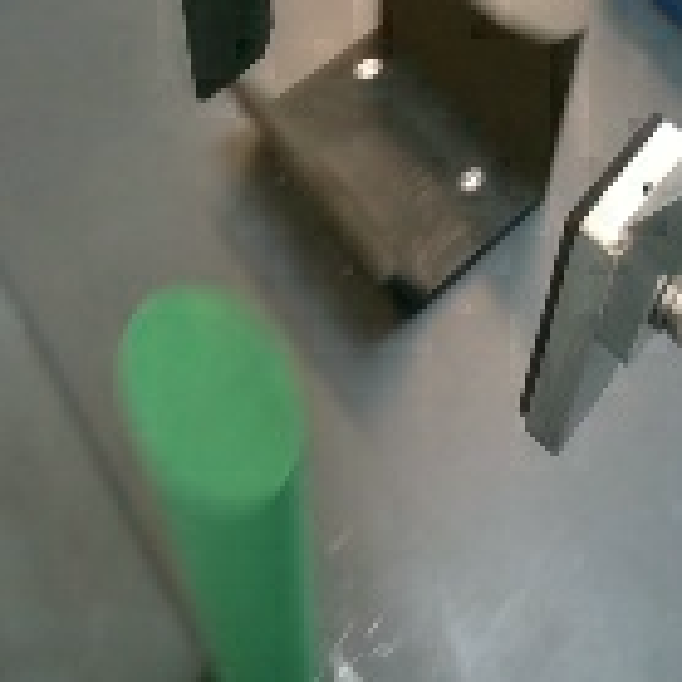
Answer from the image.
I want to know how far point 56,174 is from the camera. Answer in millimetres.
Roughly 382 mm
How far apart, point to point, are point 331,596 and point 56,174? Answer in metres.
Roughly 0.215 m
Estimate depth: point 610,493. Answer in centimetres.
Roughly 30.5 cm
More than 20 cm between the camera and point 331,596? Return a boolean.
True
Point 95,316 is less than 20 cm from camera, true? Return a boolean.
False
